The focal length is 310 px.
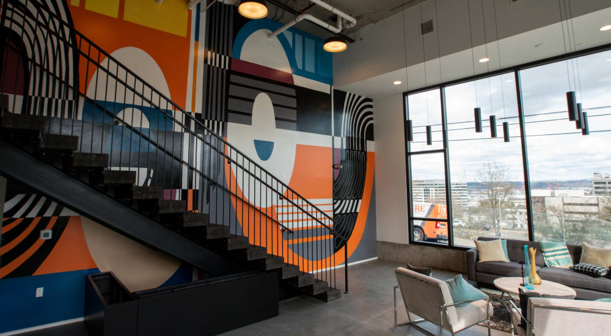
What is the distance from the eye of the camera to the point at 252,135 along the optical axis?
639 cm

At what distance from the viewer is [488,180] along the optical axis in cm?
705

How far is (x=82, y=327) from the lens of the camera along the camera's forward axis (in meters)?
4.14

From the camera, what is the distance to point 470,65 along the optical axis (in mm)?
6688

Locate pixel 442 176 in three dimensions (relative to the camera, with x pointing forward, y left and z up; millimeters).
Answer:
(7746, -3418, -206)

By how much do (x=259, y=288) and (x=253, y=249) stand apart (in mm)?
575

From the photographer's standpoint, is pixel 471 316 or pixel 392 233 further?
pixel 392 233

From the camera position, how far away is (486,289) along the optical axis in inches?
231

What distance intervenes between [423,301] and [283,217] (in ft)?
11.4

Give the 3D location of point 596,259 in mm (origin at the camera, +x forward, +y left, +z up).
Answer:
(5195, -4888, -1544)

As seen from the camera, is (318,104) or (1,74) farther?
(318,104)

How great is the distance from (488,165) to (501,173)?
13.1 inches

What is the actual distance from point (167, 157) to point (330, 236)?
4.22 meters

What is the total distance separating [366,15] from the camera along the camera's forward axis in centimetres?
722

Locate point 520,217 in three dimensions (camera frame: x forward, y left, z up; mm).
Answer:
(6539, -4538, -1052)

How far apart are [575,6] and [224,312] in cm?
700

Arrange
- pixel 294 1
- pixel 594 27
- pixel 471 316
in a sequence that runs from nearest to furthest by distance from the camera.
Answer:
pixel 471 316, pixel 594 27, pixel 294 1

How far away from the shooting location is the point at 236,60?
6.30 metres

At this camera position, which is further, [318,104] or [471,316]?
[318,104]

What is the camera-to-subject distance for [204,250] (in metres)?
4.67

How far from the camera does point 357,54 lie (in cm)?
778

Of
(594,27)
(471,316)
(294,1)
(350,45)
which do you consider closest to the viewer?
(471,316)

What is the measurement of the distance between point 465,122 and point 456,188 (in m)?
1.60
